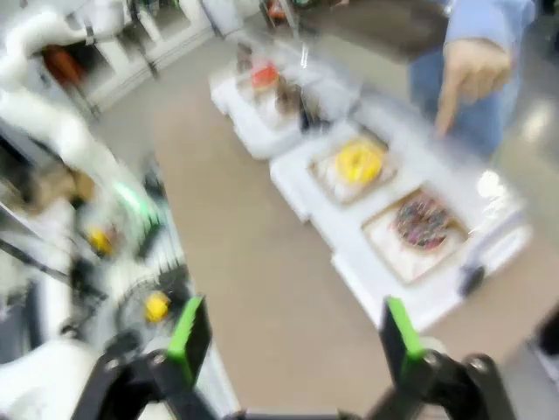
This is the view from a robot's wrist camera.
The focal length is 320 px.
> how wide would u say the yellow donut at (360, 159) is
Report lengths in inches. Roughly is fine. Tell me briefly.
About 4 inches across.
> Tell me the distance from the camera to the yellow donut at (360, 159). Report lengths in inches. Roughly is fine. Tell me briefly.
24 inches.
